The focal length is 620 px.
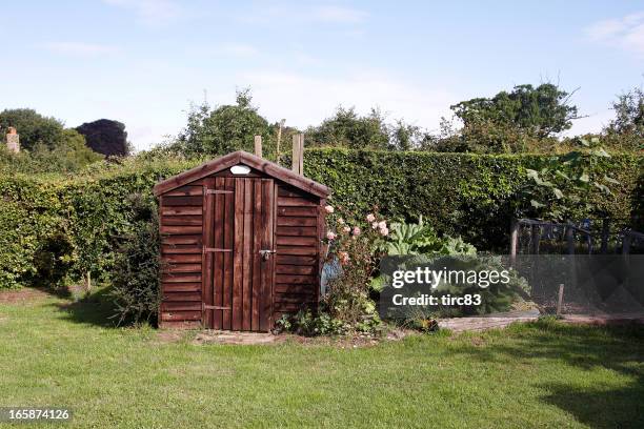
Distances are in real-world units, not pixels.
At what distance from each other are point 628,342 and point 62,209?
32.0ft

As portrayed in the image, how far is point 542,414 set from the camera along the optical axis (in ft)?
17.7

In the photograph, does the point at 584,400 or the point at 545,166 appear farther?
the point at 545,166

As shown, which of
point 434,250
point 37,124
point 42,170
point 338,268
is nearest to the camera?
point 338,268

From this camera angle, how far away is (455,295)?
8828 millimetres

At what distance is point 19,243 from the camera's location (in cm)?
1152

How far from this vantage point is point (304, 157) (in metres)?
12.8

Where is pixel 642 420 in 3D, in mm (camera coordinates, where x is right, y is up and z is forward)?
(2743, -1761, 5277)

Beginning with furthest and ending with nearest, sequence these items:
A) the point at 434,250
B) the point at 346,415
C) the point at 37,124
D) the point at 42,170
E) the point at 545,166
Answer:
the point at 37,124, the point at 42,170, the point at 545,166, the point at 434,250, the point at 346,415

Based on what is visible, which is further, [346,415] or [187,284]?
[187,284]

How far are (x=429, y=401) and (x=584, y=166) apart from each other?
27.9ft

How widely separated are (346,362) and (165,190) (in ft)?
11.2

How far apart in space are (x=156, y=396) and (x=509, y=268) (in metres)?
5.82

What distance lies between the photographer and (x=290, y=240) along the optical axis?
27.5 ft

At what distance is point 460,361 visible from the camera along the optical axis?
7055 millimetres

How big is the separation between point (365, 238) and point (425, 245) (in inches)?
70.2

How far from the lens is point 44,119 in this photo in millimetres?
45281

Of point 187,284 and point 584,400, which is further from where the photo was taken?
point 187,284

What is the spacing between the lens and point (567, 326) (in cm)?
832

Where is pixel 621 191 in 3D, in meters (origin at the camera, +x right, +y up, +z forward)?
(5.99, 0.45, 12.33)

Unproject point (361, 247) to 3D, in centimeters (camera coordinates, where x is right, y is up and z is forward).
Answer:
(53, -45, 834)

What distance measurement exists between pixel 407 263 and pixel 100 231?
20.2ft

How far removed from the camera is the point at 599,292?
9.52m
